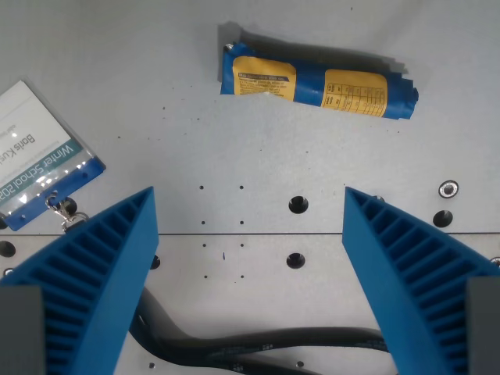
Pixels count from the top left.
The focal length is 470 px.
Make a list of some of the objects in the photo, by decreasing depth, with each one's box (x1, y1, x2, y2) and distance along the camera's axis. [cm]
- black cable: [129, 311, 388, 375]; 50.5 cm
- blue cylindrical package: [221, 43, 418, 120]; 35.3 cm

